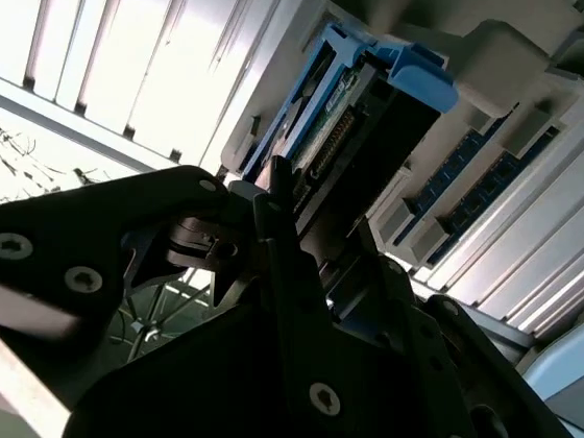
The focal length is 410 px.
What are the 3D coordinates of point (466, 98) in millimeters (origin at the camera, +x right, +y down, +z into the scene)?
(72, -50, 174)

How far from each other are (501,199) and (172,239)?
1.078 feet

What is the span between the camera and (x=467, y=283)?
400 mm

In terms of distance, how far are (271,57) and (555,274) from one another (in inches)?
12.97

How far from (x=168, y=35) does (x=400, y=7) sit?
0.529 ft

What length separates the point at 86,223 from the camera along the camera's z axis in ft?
0.259

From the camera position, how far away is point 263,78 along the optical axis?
0.304m

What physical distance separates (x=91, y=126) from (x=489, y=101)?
28.3 centimetres

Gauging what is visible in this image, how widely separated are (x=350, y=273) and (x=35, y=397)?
0.302 feet

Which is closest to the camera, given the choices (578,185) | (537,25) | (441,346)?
(441,346)

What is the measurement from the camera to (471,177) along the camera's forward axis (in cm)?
34.0

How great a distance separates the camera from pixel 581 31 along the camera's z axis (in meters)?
0.284

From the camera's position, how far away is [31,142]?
1.172m

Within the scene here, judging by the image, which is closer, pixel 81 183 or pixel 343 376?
pixel 343 376

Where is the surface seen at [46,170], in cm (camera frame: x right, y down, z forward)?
(-74.2, -14.7, 121.3)

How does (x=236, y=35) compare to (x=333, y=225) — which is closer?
(x=333, y=225)

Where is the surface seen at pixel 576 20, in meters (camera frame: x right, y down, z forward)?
(0.192, -0.134, 0.287)

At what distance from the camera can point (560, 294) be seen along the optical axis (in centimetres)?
40.9

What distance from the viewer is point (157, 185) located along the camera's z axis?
0.331 ft

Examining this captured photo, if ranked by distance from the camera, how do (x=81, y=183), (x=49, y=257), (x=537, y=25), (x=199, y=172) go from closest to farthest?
(x=49, y=257) → (x=199, y=172) → (x=537, y=25) → (x=81, y=183)

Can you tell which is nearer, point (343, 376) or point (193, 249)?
point (343, 376)

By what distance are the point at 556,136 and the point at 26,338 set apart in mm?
333

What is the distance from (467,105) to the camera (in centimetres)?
31.1
